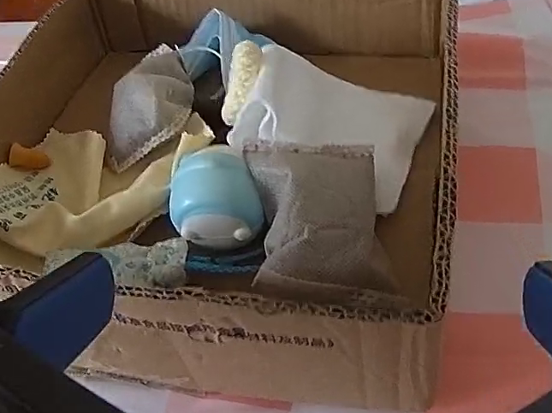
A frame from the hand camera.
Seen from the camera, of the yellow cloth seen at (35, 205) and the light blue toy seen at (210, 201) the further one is the yellow cloth.
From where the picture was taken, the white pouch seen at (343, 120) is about 0.340 m away.
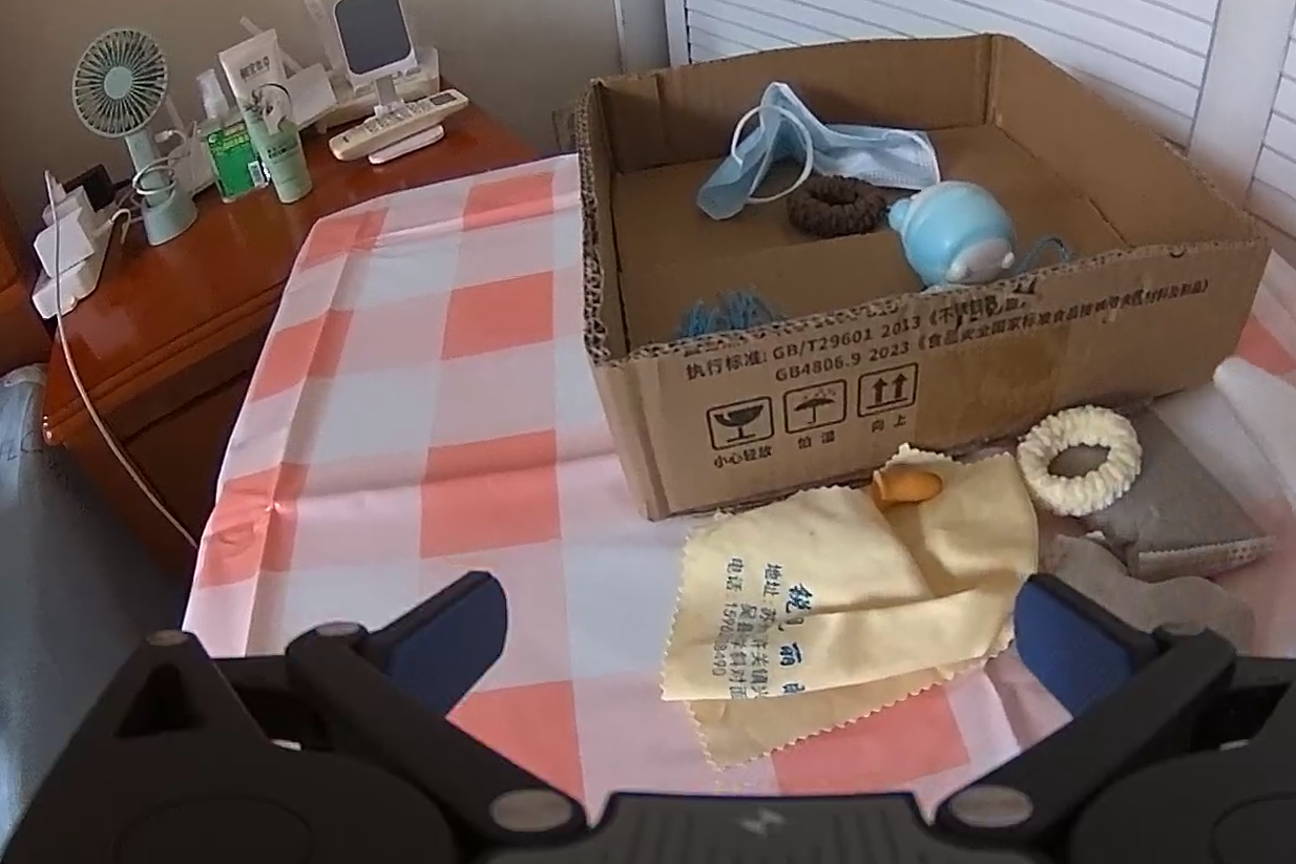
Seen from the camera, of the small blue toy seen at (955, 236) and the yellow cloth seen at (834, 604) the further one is the small blue toy.
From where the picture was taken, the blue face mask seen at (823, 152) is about 0.400 m away.
